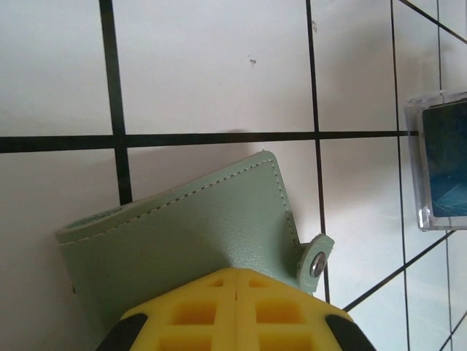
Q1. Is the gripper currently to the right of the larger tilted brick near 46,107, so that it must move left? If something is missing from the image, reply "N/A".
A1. N/A

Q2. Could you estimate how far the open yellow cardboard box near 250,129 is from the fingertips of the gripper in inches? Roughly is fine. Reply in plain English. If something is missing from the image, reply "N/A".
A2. N/A

Q3. left shift needed to align gripper with the card holder near 182,237? If something is missing from the image, reply "N/A".
A3. Yep.

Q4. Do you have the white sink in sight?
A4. Nope.

